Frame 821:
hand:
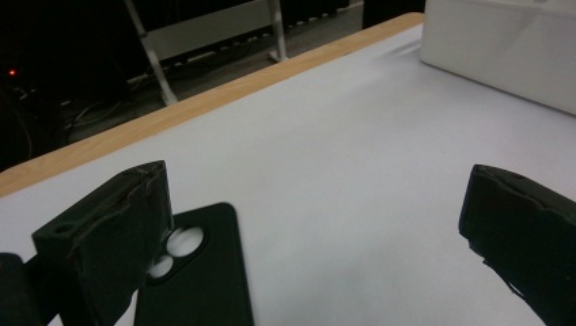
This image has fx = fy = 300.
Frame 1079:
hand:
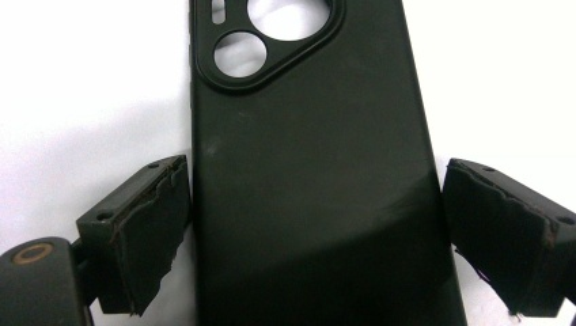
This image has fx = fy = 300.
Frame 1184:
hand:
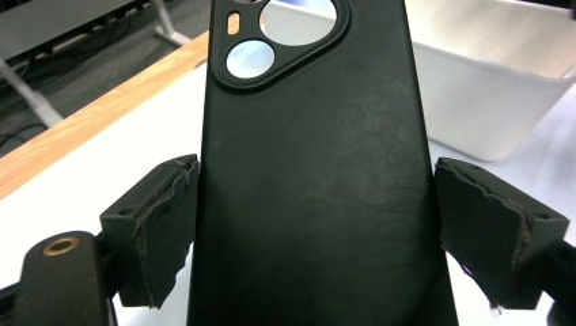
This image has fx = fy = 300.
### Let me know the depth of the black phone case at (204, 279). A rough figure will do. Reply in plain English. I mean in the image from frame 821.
Roughly 21 centimetres.

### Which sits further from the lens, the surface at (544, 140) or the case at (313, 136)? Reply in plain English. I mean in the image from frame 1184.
That would be the surface at (544, 140).

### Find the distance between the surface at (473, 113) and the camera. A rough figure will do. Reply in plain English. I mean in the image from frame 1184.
23 centimetres, roughly.

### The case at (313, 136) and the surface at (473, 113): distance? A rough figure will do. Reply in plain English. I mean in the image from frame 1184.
Just about 19 centimetres.

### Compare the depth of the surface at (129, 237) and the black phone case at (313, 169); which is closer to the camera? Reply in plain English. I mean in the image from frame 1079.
The surface at (129, 237) is nearer the lens.

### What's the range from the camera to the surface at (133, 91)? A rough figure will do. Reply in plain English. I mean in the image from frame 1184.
Maybe 41 centimetres.

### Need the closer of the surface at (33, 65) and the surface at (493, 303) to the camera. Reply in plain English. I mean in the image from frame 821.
The surface at (493, 303) is the nearer one.

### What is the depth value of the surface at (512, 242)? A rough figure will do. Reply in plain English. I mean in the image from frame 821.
Around 7 centimetres.

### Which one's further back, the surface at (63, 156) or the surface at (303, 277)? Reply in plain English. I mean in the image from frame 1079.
I'd go with the surface at (63, 156).

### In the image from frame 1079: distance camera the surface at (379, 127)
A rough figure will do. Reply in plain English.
Maybe 9 centimetres.

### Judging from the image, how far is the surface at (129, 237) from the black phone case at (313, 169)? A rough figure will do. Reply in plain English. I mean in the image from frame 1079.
Roughly 5 centimetres in a straight line.

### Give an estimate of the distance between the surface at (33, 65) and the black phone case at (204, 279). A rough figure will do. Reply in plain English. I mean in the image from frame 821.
192 centimetres

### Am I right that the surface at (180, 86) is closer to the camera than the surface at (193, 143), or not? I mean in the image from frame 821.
No

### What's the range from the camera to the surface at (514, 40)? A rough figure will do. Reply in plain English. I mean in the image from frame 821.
About 31 centimetres from the camera.

